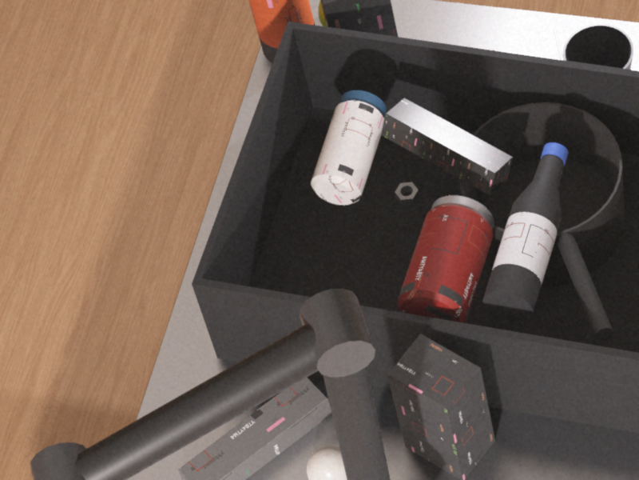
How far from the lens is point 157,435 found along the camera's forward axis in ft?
9.23

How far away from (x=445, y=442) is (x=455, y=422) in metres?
0.05

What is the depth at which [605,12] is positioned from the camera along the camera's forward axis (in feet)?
14.93

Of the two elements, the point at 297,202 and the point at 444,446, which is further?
the point at 297,202

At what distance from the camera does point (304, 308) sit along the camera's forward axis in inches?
111.91

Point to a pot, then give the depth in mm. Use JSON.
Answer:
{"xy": [578, 188], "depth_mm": 3518}

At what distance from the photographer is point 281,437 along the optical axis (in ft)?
11.01

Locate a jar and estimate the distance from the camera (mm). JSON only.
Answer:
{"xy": [447, 260], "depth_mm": 3283}

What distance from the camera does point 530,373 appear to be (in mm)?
3272

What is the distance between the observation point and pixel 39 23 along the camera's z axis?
4721 mm

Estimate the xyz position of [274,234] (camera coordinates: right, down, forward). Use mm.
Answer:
(-57, -8, 3555)

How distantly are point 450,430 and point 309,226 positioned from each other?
44.0 cm

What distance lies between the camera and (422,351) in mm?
3227

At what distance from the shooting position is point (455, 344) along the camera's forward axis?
3267 mm

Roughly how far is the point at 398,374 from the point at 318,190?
0.983ft

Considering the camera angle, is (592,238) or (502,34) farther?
(502,34)

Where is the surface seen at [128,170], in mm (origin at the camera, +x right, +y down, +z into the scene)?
(-309, -112, 4520)

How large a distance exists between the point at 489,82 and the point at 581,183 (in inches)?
6.88
